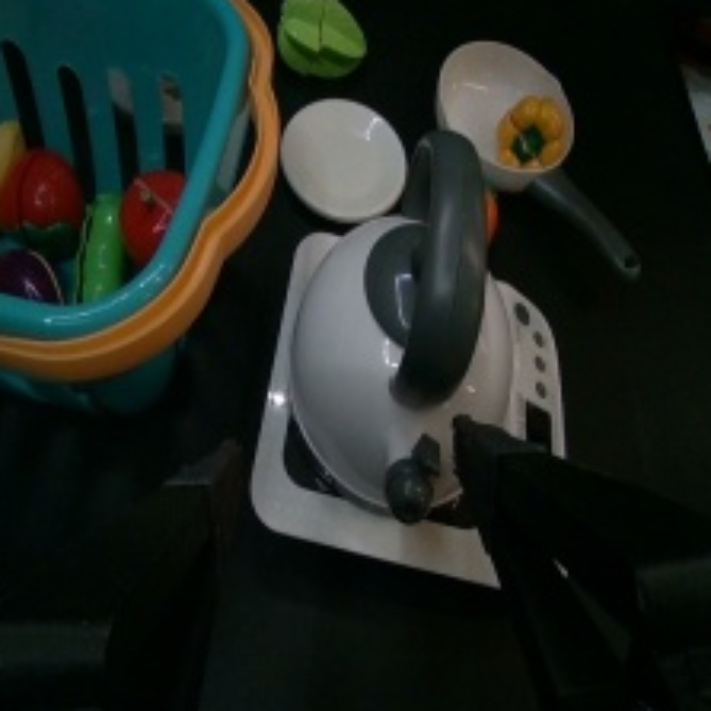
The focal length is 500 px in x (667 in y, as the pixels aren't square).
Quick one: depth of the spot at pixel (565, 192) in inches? 15.5in
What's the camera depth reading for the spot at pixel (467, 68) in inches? 18.3in
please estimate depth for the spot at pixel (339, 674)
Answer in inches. 10.3in
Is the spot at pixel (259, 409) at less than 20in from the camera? yes
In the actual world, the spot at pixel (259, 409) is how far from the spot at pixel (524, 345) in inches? 6.8in
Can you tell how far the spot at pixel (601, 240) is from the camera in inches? 14.9in
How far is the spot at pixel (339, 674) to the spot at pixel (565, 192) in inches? 12.2in
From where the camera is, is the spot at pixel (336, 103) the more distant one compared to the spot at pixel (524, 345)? yes
